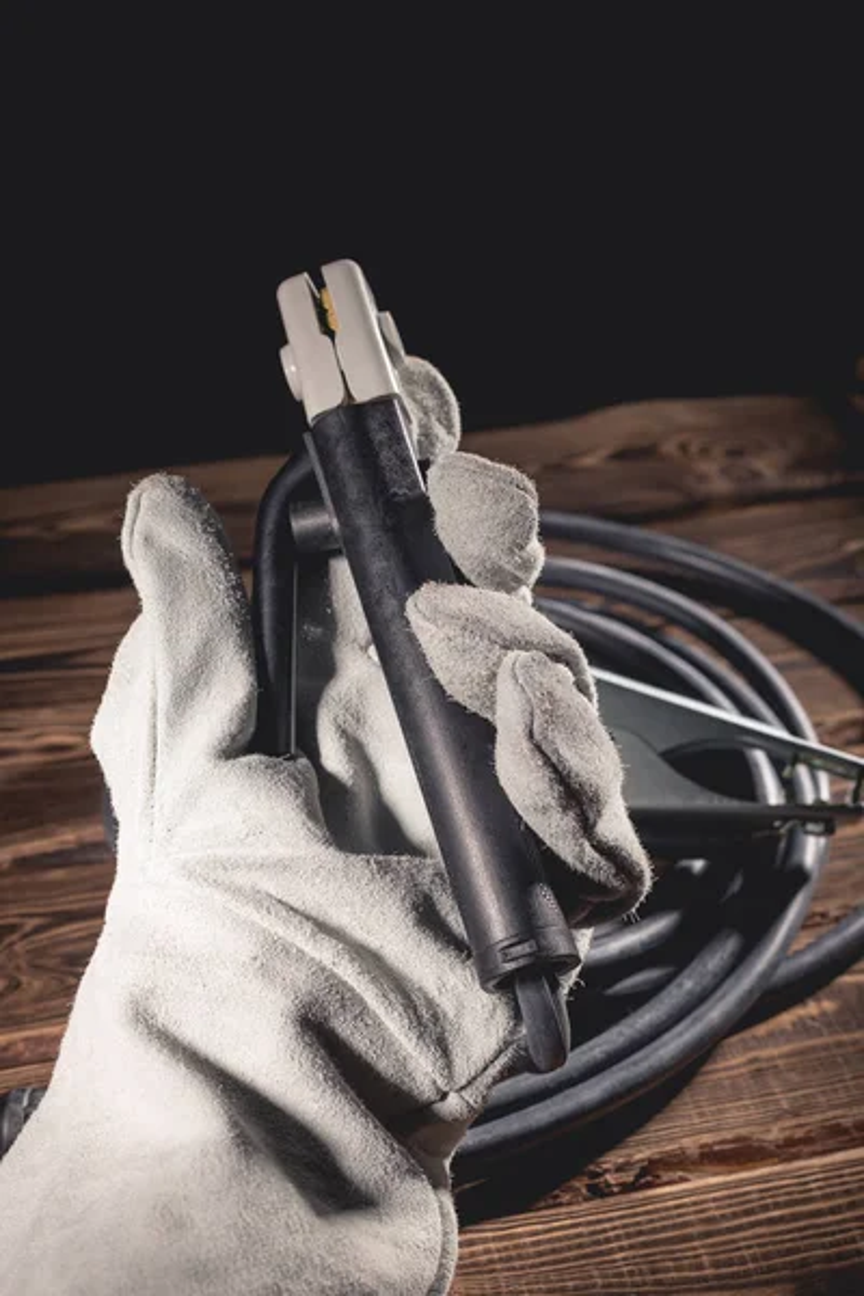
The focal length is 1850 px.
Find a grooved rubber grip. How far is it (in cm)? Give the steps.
Position in the image: (424, 705)
Endpoints: (342, 407), (523, 964)
Apparent size = √((523 - 342)² + (964 - 407)²) = 586 px
Real size ≈ 14.5 cm
Distance from the camera = focal length × real size / apparent size = 1850 × 14.5 / 586 = 45.8 cm
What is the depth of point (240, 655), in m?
0.486
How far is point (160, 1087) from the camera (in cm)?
42.2
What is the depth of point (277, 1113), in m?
0.429
